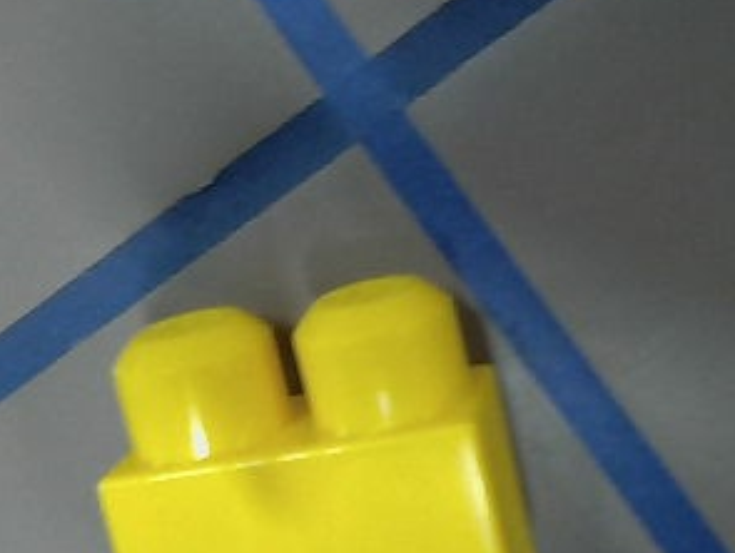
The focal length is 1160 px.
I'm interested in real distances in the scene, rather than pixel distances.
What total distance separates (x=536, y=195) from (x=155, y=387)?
7.1cm

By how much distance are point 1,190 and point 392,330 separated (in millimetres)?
81

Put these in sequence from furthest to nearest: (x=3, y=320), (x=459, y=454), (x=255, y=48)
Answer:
1. (x=3, y=320)
2. (x=255, y=48)
3. (x=459, y=454)

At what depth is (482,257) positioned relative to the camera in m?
0.202

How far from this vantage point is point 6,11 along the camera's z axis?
0.208m

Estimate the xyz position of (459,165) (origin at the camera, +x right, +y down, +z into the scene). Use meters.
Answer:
(0.016, -0.019, 0.199)

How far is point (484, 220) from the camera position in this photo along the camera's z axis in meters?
0.200

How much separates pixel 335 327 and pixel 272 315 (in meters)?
0.029

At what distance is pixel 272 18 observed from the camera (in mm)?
199

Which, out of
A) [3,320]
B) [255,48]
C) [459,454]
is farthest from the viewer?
[3,320]

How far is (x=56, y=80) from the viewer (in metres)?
0.209

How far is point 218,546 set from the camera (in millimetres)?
190

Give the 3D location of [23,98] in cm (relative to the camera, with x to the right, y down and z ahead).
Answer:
(-6.1, -3.2, 21.1)

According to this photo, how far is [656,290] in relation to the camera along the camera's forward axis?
19.7 centimetres

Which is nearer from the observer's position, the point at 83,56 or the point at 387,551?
the point at 387,551

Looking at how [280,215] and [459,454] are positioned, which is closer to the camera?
[459,454]

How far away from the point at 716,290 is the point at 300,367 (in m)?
0.074

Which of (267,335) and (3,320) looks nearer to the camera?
(267,335)

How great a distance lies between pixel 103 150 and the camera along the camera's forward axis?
0.691 feet

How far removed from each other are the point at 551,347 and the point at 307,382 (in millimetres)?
44

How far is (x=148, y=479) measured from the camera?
19.0cm

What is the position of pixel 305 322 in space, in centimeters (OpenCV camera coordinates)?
(-1.0, 0.7, 19.0)
